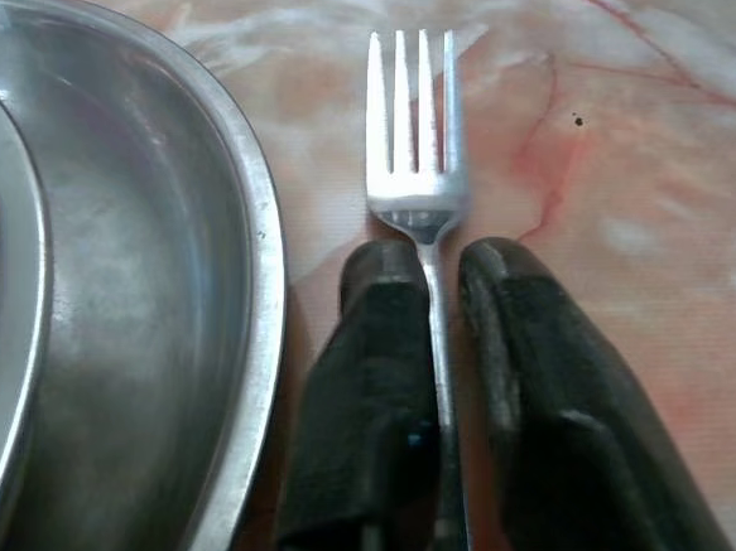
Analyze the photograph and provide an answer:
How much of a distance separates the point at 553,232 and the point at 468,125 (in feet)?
0.137

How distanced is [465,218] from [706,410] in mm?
66

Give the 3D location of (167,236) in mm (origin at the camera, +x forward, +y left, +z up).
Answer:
(115, 46, 9)

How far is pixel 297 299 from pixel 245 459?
4.9 cm

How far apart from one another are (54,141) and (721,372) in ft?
0.542

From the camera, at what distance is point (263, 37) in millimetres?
169

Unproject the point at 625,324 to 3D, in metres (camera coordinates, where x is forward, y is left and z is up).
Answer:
(0.111, -0.056, -0.011)

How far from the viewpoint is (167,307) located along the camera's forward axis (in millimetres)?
109

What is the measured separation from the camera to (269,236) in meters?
0.087

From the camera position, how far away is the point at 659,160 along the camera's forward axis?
13.8cm

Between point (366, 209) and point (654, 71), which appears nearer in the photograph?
point (366, 209)

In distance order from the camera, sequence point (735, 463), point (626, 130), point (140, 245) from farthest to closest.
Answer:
point (626, 130) > point (140, 245) > point (735, 463)

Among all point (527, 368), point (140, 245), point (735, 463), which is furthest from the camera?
point (140, 245)

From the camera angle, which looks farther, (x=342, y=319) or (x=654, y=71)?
(x=654, y=71)

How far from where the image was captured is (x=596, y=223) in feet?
0.414

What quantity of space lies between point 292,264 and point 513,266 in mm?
51

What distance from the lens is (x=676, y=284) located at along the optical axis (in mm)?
117

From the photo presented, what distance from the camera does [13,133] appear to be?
0.080 meters

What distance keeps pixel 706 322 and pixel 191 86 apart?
12.4 cm

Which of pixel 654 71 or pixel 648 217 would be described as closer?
pixel 648 217

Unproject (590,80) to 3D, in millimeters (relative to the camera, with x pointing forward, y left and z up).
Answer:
(156, -69, 61)

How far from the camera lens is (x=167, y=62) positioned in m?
0.113

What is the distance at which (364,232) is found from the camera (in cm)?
12.3
